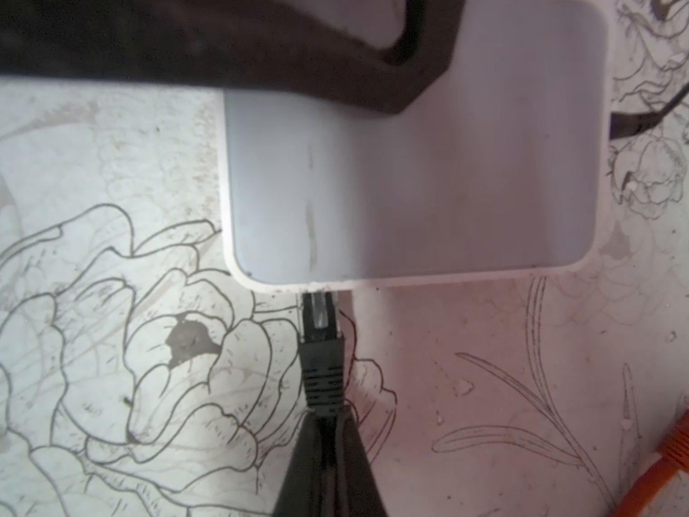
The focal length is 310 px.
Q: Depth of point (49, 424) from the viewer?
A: 8.7 centimeters
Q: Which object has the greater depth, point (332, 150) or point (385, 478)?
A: Point (385, 478)
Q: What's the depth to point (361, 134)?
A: 7.2 centimeters
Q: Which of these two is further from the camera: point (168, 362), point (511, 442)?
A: Point (511, 442)
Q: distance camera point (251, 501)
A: 10.3 centimeters
